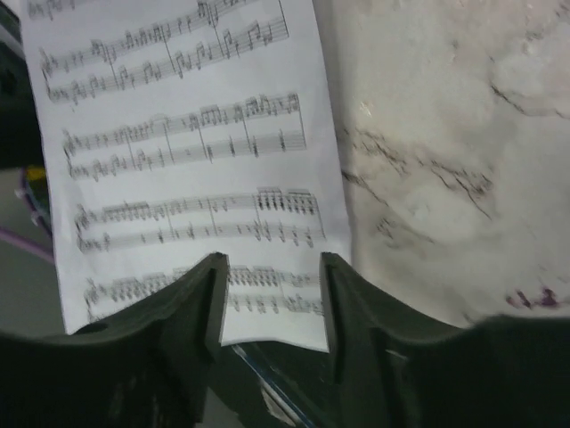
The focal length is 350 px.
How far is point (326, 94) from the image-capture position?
0.17 m

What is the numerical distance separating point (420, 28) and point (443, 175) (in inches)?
2.53

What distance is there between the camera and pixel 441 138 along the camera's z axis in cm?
15.5

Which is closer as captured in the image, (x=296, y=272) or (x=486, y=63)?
(x=486, y=63)

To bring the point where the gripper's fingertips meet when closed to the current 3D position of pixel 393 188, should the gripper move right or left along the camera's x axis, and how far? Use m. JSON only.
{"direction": "right", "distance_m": 0.058}

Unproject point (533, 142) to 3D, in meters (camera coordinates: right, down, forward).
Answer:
(0.099, -0.030, 0.138)

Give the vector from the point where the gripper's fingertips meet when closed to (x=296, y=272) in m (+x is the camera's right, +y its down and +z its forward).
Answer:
(0.011, 0.015, 0.069)

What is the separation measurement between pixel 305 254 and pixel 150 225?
10.8 centimetres

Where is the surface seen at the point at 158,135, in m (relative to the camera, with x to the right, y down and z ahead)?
(-0.080, -0.050, 0.216)

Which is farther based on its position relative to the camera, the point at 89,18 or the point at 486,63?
the point at 89,18

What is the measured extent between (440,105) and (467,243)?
0.06 m

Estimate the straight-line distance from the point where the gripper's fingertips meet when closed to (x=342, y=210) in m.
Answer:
0.06

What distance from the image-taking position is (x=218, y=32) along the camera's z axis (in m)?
0.18

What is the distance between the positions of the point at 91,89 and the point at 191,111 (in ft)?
0.25

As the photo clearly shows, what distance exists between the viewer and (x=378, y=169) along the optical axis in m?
0.17

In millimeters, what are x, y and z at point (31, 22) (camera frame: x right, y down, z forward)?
(-165, -125, 223)

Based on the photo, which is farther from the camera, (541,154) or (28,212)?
(28,212)

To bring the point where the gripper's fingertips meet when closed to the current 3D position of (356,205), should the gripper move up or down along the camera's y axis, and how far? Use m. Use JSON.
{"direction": "up", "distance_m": 0.025}

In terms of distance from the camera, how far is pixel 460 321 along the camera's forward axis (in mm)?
175

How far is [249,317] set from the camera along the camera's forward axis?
248 mm

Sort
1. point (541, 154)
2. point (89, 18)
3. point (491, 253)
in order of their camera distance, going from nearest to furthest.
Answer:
point (541, 154)
point (491, 253)
point (89, 18)

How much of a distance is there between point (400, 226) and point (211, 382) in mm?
220

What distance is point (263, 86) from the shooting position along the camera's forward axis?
182 millimetres

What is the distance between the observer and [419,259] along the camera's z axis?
6.95 inches

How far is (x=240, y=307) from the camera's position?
0.25 m

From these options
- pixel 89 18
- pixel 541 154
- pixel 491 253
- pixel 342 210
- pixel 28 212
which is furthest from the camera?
pixel 28 212

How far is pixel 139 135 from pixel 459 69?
0.18m
